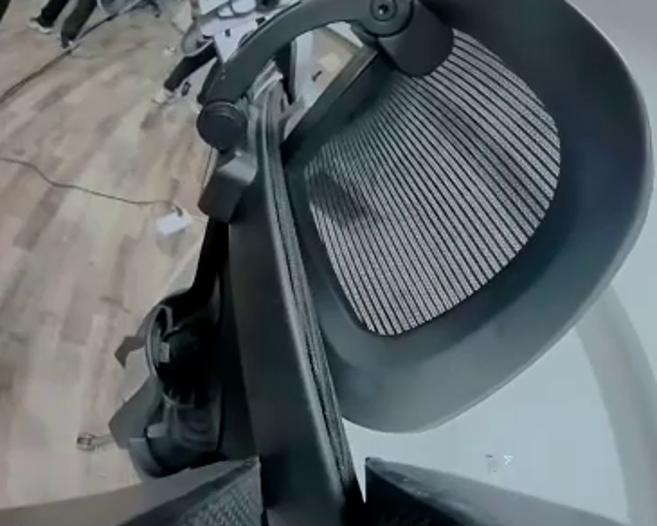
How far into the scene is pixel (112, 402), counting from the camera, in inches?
26.0in
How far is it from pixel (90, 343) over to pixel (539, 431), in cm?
158.0cm
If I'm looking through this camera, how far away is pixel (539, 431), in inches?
27.3in
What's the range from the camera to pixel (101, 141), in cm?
113.4cm
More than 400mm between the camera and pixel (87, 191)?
yes
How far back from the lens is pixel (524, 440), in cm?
70.5cm
